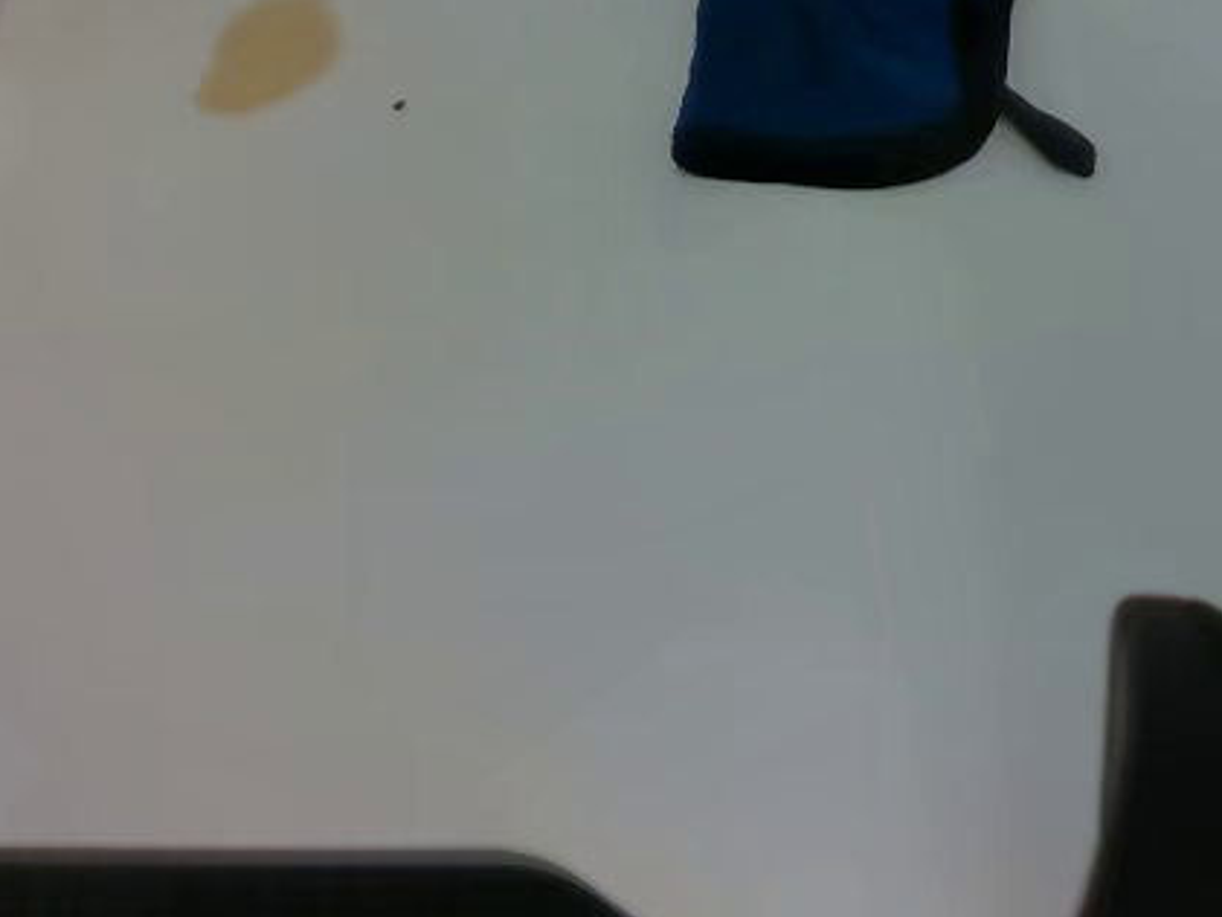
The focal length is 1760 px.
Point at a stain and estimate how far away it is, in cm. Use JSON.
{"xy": [280, 42], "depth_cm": 61.6}
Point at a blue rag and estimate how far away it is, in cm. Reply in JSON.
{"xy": [854, 18], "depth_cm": 59.1}
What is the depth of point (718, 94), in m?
0.576
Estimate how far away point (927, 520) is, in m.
0.506
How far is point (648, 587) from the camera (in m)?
0.499
